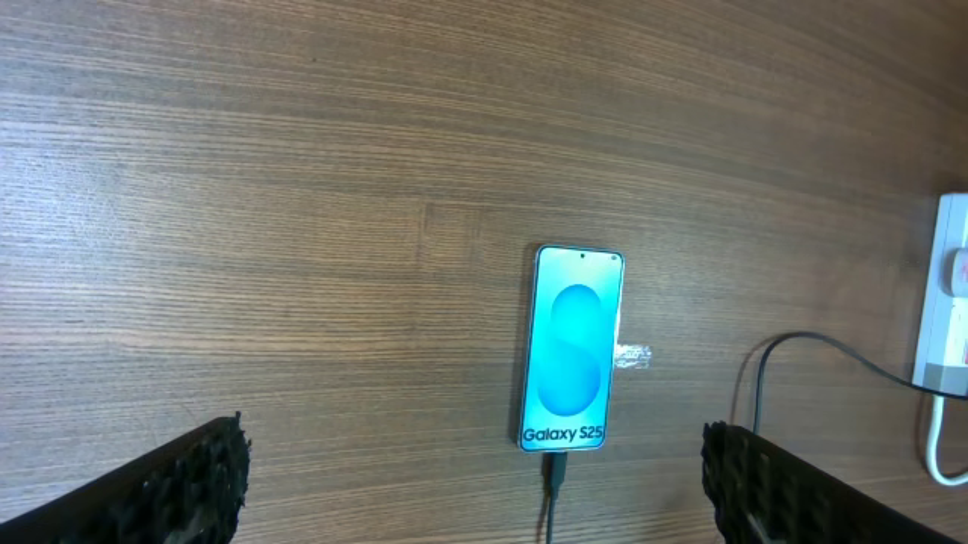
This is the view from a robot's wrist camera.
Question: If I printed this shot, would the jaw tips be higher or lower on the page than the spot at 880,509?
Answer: higher

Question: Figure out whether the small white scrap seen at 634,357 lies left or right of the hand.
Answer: right

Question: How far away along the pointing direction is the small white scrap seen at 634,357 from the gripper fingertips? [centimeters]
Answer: 24.0 cm

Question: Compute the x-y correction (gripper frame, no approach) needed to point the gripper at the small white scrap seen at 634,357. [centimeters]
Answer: 11.5 cm right, 15.1 cm down

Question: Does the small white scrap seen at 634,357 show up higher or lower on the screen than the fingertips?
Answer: higher

